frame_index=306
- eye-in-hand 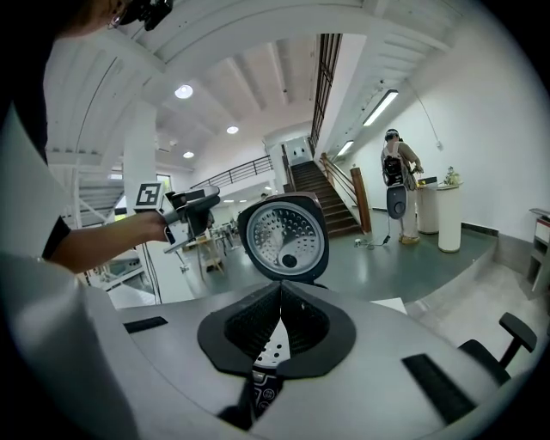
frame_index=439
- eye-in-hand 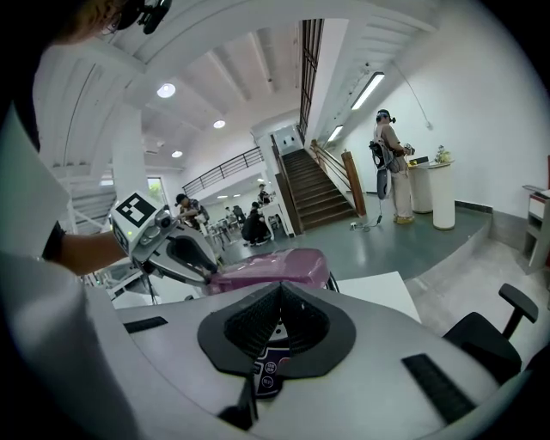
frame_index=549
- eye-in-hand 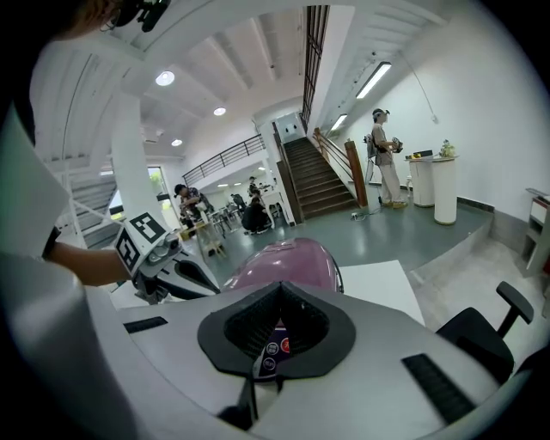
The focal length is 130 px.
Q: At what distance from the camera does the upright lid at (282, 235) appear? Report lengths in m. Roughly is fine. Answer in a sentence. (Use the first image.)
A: The image puts the upright lid at (282, 235) at a depth of 0.4 m.
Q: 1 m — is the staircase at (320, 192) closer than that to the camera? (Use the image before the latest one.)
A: No
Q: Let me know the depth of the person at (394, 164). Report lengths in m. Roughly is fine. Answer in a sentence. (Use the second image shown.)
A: The depth at the person at (394, 164) is 1.2 m.
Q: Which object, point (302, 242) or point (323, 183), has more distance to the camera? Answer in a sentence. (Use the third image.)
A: Ranking point (302, 242) and point (323, 183) by depth, the farther comes out as point (323, 183).
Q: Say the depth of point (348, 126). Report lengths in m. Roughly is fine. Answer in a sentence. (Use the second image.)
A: The range from the camera to point (348, 126) is 3.3 m.
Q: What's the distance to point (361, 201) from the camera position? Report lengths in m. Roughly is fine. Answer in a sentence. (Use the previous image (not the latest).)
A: Relative to the camera, point (361, 201) sits at a depth of 2.3 m.
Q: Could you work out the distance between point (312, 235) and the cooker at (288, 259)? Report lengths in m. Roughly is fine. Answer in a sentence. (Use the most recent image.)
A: Between point (312, 235) and the cooker at (288, 259), the distance is 1.8 m.
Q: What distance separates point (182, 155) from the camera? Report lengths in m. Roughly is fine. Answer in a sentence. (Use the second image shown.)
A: Measured from the camera, point (182, 155) is 5.9 m away.
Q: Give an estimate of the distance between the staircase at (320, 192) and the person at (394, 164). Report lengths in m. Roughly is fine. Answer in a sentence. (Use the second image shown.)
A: The direct distance between the staircase at (320, 192) and the person at (394, 164) works out to 2.1 m.
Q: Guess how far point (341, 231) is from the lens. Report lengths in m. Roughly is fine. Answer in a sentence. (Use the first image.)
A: Point (341, 231) sits 2.5 m from the camera.
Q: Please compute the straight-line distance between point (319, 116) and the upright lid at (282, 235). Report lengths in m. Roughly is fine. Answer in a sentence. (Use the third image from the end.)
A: In the real scene, point (319, 116) and the upright lid at (282, 235) are separated by 4.4 m, point to point.
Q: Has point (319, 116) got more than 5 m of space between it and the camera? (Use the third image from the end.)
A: No
